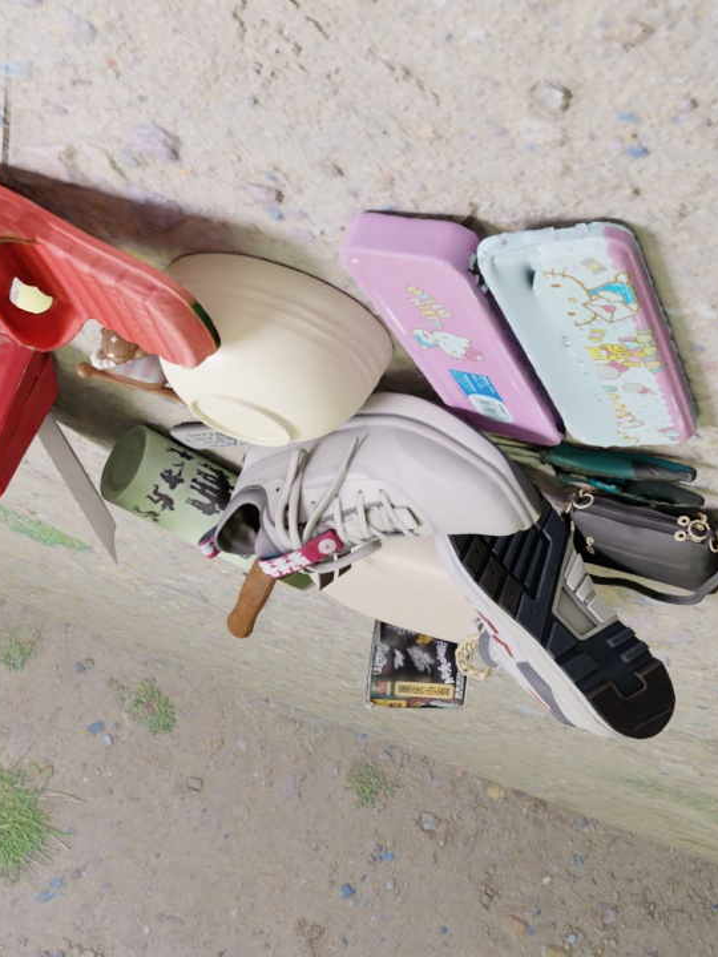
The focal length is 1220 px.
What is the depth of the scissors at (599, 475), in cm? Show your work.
Opposite edges: (495, 444), (696, 472)
Physical size parallel to the image plane ≈ 13.4 cm
Apparent size = √((696 − 495)² + (472 − 444)²) = 203 px
Depth = focal length × physical size / apparent size = 1220 × 13.4 / 203 = 80.5 cm
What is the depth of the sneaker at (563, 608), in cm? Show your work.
Opposite edges: (520, 479), (674, 710)
Physical size parallel to the image plane ≈ 20.3 cm
Apparent size = √((674 − 520)² + (710 − 479)²) = 278 px
Depth = focal length × physical size / apparent size = 1220 × 20.3 / 278 = 89.1 cm
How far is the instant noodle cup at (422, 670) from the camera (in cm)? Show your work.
Opposite edges: (367, 680), (466, 680)
Physical size parallel to the image plane ≈ 11.0 cm
Apparent size = 466 − 367 = 99 px
Depth = focal length × physical size / apparent size = 1220 × 11.0 / 99 = 135.6 cm
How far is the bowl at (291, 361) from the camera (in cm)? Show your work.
Opposite edges: (162, 361), (391, 361)
Physical size parallel to the image plane ≈ 14.2 cm
Apparent size = 391 − 162 = 229 px
Depth = focal length × physical size / apparent size = 1220 × 14.2 / 229 = 75.7 cm
